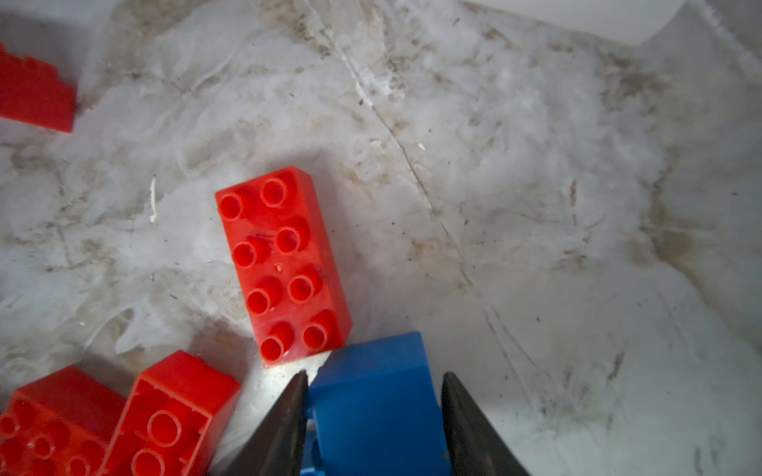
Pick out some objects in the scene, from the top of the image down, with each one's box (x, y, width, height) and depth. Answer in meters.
red toy brick: [216, 167, 136, 200]; 0.093 m
red toy brick: [98, 351, 143, 125]; 0.101 m

